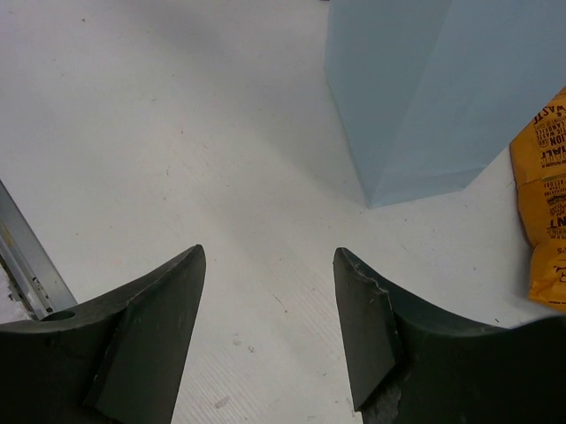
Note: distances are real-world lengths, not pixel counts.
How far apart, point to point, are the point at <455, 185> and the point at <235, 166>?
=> 9.6 in
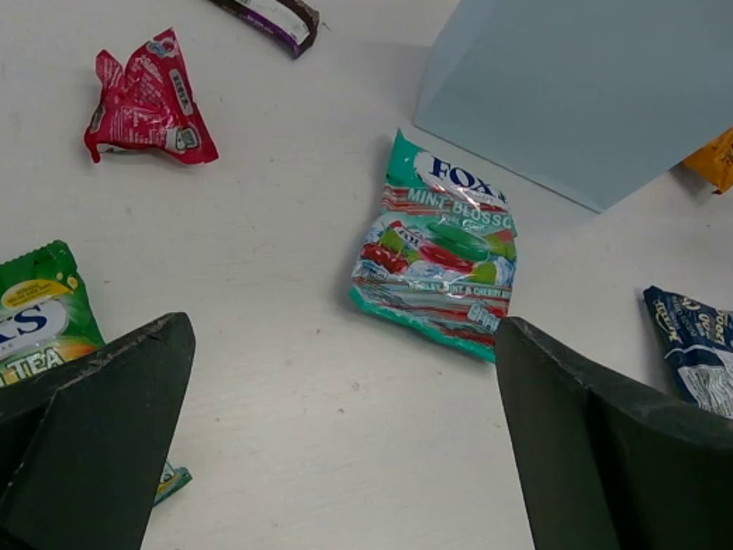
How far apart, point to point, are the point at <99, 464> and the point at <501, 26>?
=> 15.0 in
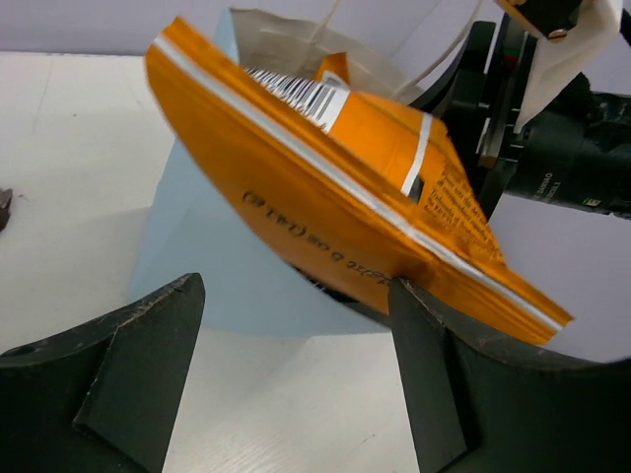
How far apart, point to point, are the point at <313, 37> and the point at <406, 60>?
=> 21.2 in
